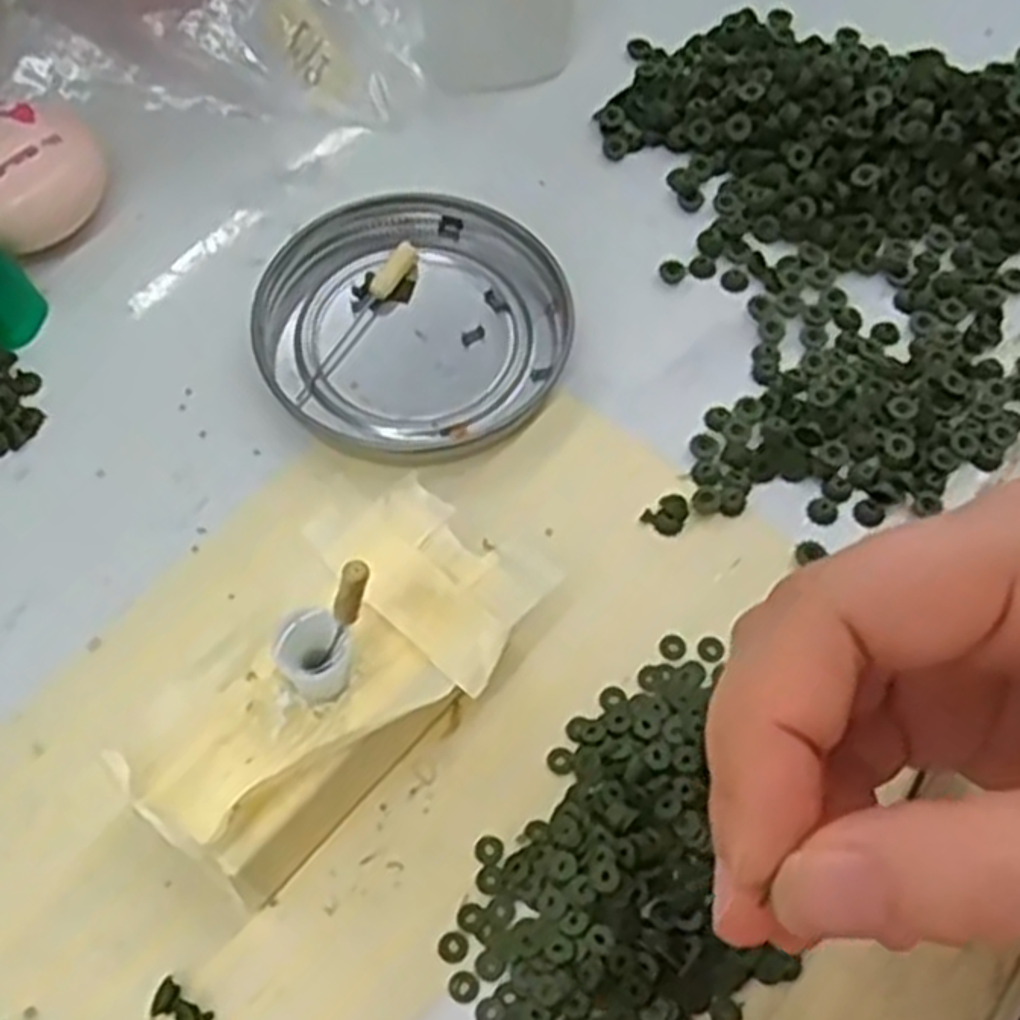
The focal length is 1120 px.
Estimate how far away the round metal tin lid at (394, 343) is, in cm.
29.0
